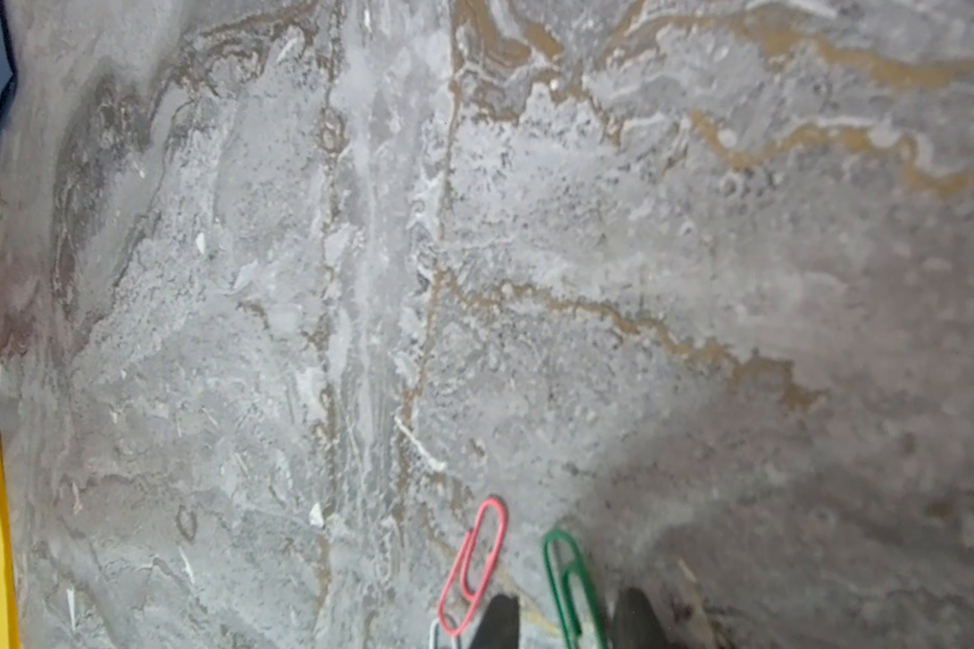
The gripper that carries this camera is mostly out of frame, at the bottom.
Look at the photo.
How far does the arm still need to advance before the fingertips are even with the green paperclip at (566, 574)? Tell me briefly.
Approx. 1.2 centimetres.
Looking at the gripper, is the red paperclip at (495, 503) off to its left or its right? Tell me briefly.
Left for the red paperclip at (495, 503).
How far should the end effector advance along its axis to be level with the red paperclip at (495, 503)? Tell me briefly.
2.4 centimetres along the approach axis.
